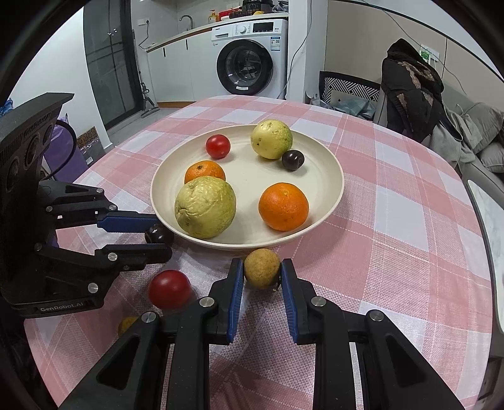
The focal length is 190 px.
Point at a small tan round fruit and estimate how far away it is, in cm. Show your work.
Pixel: (262, 268)
Opposite edges: (262, 248), (262, 289)
Span in the image = 289 - 248 = 41 px
Physical span ≈ 2.5 cm
Depth = focal length × physical span / span in the image = 190 × 2.5 / 41 = 11.6 cm
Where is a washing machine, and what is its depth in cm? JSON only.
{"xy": [249, 68], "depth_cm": 120.8}
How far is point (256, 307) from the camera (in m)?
0.124
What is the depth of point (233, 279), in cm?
9.8
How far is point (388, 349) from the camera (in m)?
0.047
